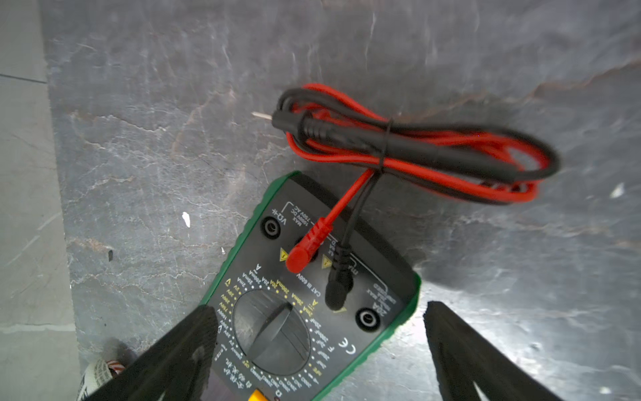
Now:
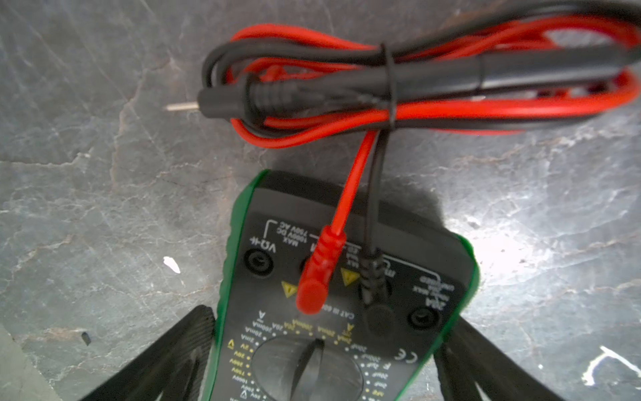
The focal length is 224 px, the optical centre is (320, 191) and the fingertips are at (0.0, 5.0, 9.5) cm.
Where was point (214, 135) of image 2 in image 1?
[241, 141]
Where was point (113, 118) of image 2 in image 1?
[187, 113]
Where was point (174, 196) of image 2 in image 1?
[204, 172]
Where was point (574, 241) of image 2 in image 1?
[468, 301]
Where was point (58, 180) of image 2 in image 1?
[142, 139]
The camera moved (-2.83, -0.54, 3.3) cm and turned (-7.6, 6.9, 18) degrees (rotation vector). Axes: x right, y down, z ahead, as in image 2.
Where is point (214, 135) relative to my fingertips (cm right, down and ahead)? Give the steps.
In image 1: (241, 141)
Lens distortion: small, but non-square pixels can throw off triangulation
Estimated depth ≈ 8.4 cm
Right of the camera = (x − centre x) × depth / focal length = (214 − 320) × 8.4 / 224 = -4.0 cm
Down from the camera = (y − centre y) × depth / focal length = (135 − 191) × 8.4 / 224 = -2.1 cm
Offset = (right, down, depth) − fingertips = (-4.0, -2.1, 8.4) − (0.0, 5.0, 9.5) = (-4.0, -7.1, -1.1) cm
Is that point where the fingertips would close? no
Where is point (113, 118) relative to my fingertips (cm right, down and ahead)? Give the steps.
In image 1: (187, 113)
Lens distortion: small
With the camera's turn undone = (187, 113) rotated by (7.6, -6.9, -18) degrees = (114, 126)
Disparity in y = 126 − 118 = 8 px, too small to triangulate
Estimated depth ≈ 8.6 cm
Right of the camera ≈ -8.0 cm
Down from the camera ≈ -2.6 cm
Offset = (right, down, depth) − fingertips = (-8.0, -2.6, 8.6) − (0.0, 5.0, 9.5) = (-8.0, -7.6, -0.9) cm
Is that point where the fingertips would close? no
